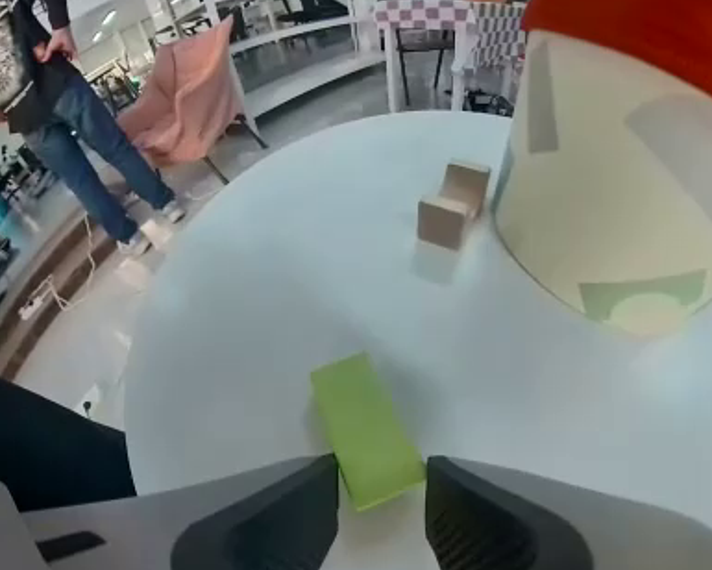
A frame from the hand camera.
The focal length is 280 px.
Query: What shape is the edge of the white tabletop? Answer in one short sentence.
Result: The tabletop has a rounded, curved edge.
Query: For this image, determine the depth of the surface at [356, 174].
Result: 8.9 inches
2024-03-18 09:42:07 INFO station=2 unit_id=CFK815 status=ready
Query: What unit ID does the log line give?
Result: The unit ID is CFK815.
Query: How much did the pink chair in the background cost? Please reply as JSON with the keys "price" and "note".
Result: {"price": null, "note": "The photo doesn't show what the chair cost, so I can't tell."}
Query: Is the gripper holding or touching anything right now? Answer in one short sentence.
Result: The gripper's jaws are at the end of a green block, seemingly gripping or touching it.
